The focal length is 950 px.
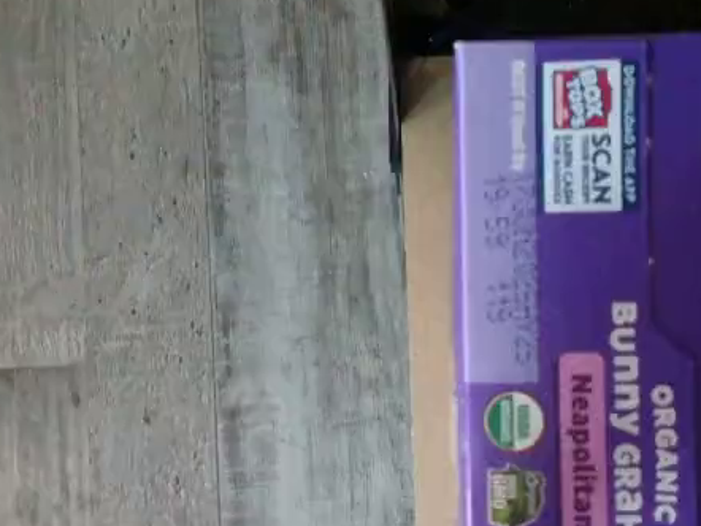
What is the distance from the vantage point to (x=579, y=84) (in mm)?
155

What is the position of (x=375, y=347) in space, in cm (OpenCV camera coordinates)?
(1.1, 3.8, 42.9)

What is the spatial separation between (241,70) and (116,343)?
0.445 feet

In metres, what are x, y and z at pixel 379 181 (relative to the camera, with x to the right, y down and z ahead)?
(0.013, -0.037, 0.435)

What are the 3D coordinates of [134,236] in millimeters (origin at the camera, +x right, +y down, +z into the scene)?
(-98, -12, 438)

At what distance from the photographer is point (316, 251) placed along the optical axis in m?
0.434

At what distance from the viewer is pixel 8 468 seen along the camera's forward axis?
433 mm

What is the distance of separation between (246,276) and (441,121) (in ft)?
0.411

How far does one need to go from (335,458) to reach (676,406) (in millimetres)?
289

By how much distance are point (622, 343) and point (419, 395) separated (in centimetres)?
20.9

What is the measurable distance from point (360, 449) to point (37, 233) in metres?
0.175

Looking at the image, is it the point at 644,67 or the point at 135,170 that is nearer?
the point at 644,67

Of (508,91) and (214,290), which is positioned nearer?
(508,91)

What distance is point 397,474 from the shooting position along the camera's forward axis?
424 mm

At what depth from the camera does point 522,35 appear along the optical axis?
336 mm

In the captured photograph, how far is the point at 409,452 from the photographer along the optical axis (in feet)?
1.391

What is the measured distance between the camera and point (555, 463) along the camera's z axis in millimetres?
152

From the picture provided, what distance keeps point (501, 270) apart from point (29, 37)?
0.354m

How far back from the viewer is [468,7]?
1.025ft

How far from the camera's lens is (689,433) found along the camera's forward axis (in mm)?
150

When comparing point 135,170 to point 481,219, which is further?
point 135,170
